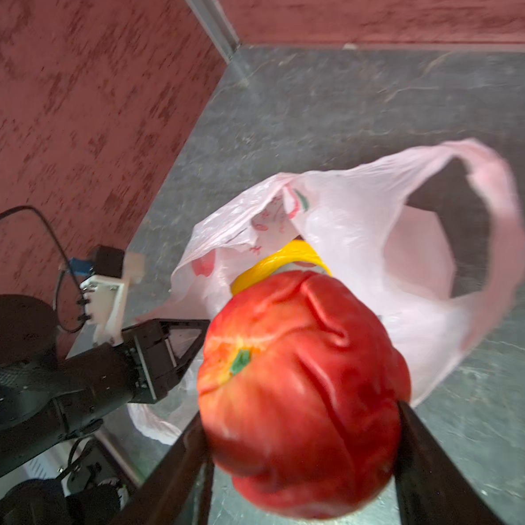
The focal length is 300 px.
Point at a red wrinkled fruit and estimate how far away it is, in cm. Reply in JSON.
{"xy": [302, 385], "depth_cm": 7.6}
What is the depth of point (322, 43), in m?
0.557
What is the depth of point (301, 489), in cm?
7.2
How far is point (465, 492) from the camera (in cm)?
6.2
